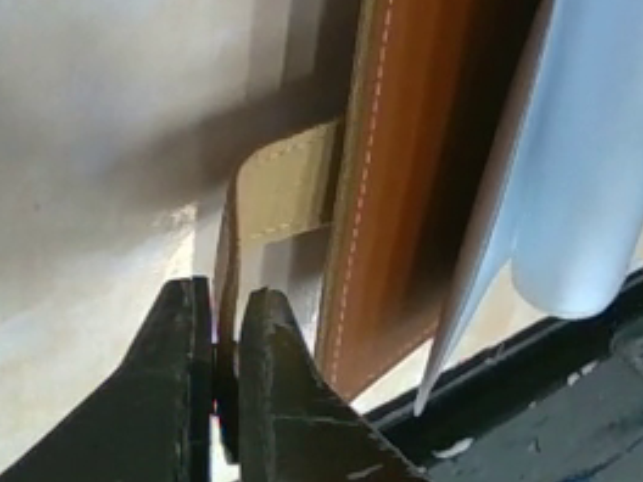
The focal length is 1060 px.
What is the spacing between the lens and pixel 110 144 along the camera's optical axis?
14.8cm

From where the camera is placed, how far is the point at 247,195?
0.553ft

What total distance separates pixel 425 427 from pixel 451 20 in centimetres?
15.4

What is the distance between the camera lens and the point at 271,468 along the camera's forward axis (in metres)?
0.083

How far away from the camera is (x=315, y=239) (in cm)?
19.1

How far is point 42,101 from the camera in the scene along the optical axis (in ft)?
0.445

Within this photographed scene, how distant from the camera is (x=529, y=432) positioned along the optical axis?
0.337 meters

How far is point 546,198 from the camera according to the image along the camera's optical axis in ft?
0.674

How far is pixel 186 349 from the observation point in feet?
0.373

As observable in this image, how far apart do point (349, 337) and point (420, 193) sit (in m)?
0.030

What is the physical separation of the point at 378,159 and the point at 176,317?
0.058 m

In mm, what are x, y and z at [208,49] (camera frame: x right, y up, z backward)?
(-17, 28, -152)

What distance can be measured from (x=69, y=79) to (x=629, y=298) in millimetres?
259

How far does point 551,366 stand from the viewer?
33.3cm

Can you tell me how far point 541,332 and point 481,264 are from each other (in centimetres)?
12.6

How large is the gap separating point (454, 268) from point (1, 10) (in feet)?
0.384

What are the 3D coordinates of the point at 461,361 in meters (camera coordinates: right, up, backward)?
(0.035, -0.030, -0.274)

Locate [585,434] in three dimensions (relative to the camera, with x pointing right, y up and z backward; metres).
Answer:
(0.090, -0.066, -0.376)
